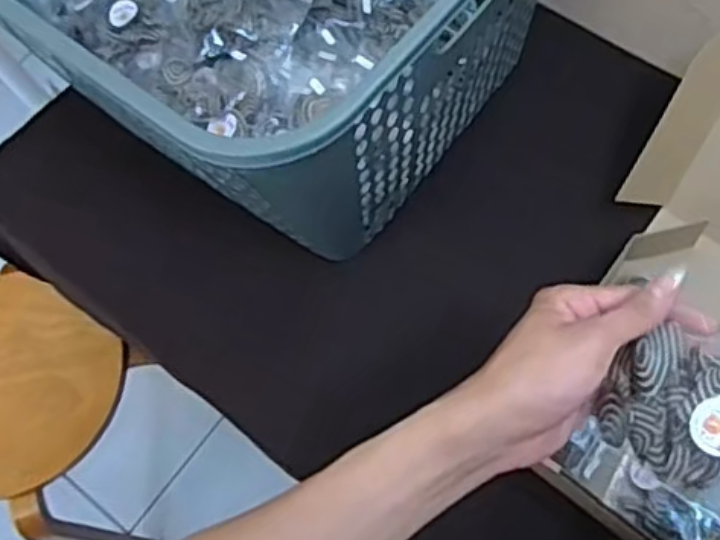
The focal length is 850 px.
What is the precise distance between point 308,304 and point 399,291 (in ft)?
0.333

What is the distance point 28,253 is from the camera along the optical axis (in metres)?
1.005

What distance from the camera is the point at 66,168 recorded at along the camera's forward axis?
0.958 meters

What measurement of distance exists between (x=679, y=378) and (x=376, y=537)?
7.13 inches

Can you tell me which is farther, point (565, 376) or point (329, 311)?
point (329, 311)

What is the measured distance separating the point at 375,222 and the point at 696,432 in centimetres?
42.6

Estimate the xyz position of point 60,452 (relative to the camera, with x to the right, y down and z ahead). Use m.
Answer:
(-0.380, 0.229, 1.190)

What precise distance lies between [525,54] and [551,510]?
0.449 m

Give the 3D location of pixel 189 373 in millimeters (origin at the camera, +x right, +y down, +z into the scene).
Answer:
(-185, 111, 999)

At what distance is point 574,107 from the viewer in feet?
2.825

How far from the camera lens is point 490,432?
45.1cm

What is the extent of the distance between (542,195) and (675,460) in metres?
0.454

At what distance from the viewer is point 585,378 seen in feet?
1.462

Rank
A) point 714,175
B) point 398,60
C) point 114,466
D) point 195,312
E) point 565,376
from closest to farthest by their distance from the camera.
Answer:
1. point 565,376
2. point 398,60
3. point 714,175
4. point 195,312
5. point 114,466

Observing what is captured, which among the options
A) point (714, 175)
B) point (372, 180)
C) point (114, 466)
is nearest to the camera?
point (372, 180)

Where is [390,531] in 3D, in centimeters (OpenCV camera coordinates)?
(1.8, 13.3, 46.3)

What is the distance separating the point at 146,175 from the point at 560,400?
0.622m

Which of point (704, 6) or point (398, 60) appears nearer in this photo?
point (398, 60)

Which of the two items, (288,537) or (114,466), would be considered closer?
(288,537)

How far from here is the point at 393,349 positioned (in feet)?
3.046

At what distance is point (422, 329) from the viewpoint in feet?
3.024

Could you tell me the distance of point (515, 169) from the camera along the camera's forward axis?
0.887 m

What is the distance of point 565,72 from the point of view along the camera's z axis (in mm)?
861
